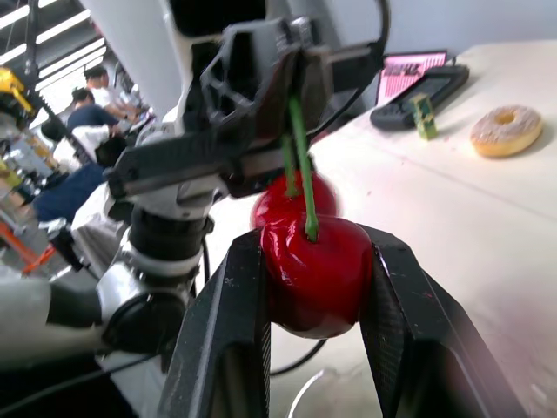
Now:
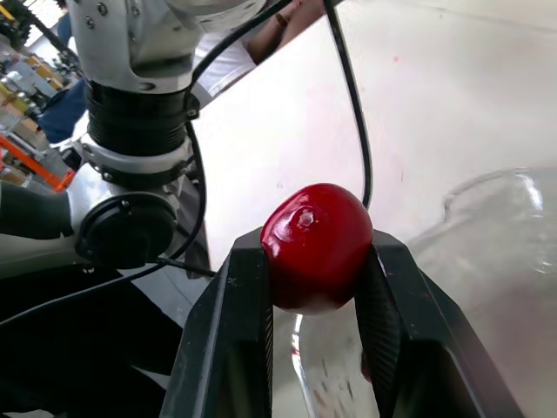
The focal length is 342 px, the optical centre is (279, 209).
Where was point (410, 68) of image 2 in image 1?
[380, 202]
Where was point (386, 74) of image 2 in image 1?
[362, 204]
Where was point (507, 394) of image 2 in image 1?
on the gripper
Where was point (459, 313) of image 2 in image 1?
on the gripper
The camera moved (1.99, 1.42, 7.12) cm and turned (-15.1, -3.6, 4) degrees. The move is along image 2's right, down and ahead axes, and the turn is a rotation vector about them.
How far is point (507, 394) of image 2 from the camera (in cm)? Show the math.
Match in image 1: it moves with the camera, so can't triangulate
Estimated depth ≈ 5.1 cm
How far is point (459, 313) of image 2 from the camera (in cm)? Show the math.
Match in image 1: it moves with the camera, so can't triangulate
Estimated depth ≈ 6.1 cm
